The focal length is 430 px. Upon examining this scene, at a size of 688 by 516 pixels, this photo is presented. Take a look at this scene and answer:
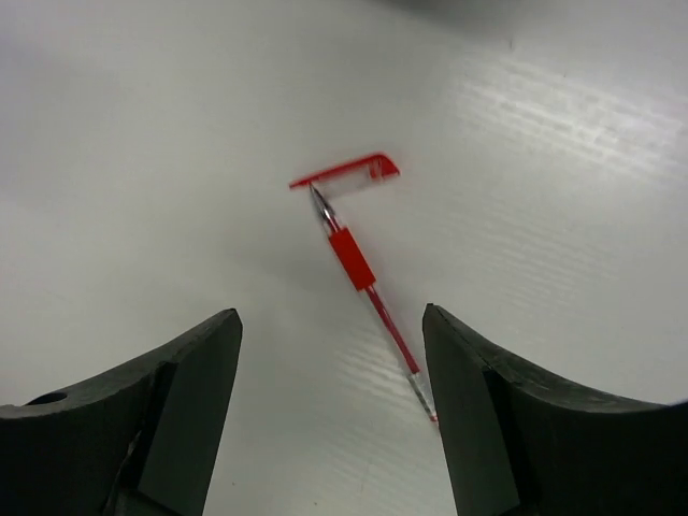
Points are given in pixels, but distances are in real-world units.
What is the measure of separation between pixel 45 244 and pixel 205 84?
13.2cm

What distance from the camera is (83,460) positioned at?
0.06 m

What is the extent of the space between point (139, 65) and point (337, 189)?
12.3 cm

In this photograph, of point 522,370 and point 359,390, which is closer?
point 522,370

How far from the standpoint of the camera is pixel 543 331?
0.643 feet

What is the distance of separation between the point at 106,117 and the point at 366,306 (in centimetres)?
16.9

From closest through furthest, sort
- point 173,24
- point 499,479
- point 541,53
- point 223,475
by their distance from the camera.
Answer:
point 499,479
point 541,53
point 173,24
point 223,475

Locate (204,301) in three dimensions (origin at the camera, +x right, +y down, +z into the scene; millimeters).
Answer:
(-75, 21, 226)

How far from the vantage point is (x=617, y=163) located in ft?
0.60

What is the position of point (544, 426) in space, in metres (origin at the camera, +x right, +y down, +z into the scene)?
(0.028, 0.023, 0.058)

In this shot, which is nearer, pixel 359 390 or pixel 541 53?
pixel 541 53

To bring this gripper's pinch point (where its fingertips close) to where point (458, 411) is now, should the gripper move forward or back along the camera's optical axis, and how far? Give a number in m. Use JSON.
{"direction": "back", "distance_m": 0.046}

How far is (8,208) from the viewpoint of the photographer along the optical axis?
241mm

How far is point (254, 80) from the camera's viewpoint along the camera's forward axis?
207mm

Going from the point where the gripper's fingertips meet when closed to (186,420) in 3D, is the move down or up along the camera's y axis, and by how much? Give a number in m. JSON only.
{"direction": "down", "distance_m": 0.018}

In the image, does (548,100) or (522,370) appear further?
(548,100)

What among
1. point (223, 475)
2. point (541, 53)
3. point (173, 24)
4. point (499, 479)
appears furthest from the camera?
point (223, 475)

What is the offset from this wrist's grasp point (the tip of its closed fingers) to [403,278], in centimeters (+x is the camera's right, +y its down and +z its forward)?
(3.3, -1.1, 5.6)

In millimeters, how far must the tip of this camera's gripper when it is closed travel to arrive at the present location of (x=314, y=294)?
66

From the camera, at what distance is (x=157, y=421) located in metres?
0.08

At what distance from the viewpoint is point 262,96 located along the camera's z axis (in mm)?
207

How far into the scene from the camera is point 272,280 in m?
0.22

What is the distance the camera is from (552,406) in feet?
0.20

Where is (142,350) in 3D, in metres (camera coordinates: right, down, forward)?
(-0.114, 0.050, 0.236)

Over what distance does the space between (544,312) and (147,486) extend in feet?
0.57

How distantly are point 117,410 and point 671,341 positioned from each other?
0.711 ft
